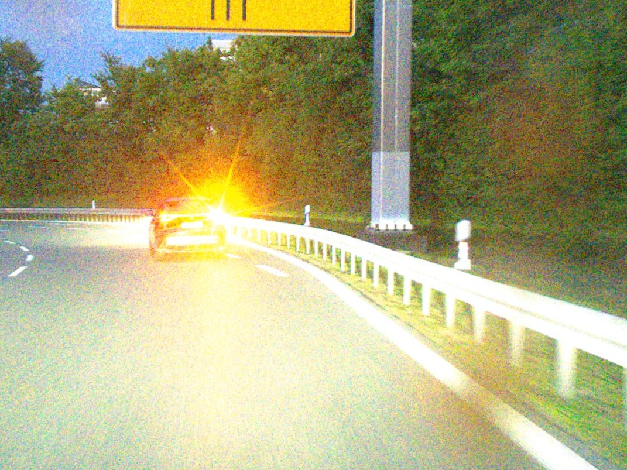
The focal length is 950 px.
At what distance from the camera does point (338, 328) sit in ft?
38.1

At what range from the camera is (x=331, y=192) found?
3634 cm

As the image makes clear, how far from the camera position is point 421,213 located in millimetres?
28193

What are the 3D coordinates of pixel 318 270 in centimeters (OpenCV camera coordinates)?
(10, 72, 2047)

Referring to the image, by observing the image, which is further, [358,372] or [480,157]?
[480,157]

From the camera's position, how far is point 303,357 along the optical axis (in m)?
9.42

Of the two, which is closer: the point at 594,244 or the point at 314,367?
the point at 314,367

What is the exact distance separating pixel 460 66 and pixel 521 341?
13479mm

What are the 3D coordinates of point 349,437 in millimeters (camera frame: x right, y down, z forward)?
(233, 1256, 6251)

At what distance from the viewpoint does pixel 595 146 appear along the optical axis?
58.7 ft

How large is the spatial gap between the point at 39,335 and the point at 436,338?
15.0ft

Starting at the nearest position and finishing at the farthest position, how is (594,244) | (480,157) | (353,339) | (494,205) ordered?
1. (353,339)
2. (594,244)
3. (494,205)
4. (480,157)

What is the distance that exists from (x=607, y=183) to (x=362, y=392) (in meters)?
12.1

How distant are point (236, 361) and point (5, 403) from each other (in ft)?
8.37

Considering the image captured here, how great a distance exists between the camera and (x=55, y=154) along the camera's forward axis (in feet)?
216

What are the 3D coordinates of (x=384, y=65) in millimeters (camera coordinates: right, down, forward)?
(1803, -4149, 24365)

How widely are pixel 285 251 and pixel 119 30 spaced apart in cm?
767

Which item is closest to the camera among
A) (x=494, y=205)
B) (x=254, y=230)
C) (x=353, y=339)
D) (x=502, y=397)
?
(x=502, y=397)

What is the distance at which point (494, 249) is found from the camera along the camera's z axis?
73.8ft

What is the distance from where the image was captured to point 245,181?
46.6 metres

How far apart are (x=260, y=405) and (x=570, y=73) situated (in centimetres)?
1370

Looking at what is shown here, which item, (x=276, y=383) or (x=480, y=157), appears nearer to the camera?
(x=276, y=383)

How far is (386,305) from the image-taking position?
1417cm
